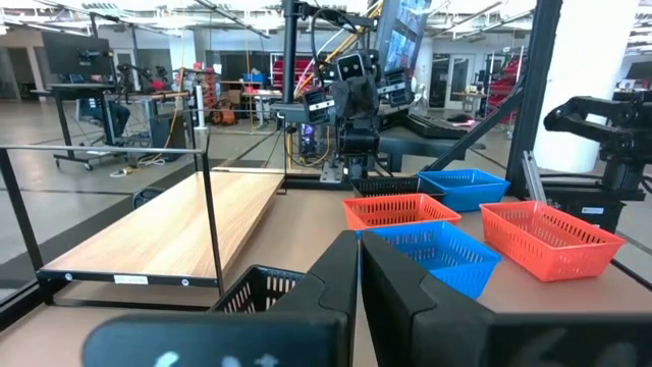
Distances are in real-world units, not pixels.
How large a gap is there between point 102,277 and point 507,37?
396.3cm

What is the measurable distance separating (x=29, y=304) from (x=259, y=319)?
49.0 centimetres

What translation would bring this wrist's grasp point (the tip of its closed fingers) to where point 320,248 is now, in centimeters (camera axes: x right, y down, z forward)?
(-2.4, 7.7, 40.8)

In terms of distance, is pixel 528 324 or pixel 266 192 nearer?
pixel 528 324

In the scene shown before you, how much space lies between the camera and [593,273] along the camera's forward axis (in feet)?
1.509

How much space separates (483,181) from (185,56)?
146.33 inches

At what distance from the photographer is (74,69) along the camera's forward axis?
2.793 m

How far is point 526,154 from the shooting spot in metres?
0.703

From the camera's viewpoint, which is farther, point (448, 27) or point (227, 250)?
point (448, 27)

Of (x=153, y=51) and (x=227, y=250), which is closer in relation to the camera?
(x=227, y=250)

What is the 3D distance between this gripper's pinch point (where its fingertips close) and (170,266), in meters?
0.337

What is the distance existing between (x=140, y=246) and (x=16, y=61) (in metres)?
4.588

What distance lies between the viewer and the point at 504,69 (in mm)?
3274

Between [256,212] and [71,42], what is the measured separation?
3245mm

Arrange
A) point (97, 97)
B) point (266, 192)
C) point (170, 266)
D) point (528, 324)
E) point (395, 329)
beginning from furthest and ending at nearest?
point (97, 97), point (266, 192), point (170, 266), point (395, 329), point (528, 324)

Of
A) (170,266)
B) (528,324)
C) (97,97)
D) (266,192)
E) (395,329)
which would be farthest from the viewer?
(97,97)

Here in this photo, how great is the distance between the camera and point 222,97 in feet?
11.774

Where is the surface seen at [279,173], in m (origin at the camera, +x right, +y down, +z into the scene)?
(-0.113, -0.030, 0.756)

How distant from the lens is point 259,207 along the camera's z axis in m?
0.576

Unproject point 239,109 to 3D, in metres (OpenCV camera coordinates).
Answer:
(-0.984, -0.851, 3.635)

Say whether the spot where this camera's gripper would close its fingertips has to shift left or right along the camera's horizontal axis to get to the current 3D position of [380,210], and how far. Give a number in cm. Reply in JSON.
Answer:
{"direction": "right", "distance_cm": 8.0}

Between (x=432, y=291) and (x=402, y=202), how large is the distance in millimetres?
540

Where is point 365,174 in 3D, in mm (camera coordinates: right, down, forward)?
(83, -28, 760)

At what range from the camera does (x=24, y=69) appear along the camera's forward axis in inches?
138.94

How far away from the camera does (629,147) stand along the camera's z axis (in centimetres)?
60.9

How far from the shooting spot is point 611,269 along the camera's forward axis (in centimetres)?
47.8

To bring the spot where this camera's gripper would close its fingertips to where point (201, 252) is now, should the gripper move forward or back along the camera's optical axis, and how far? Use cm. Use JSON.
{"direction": "forward", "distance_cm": 30.1}
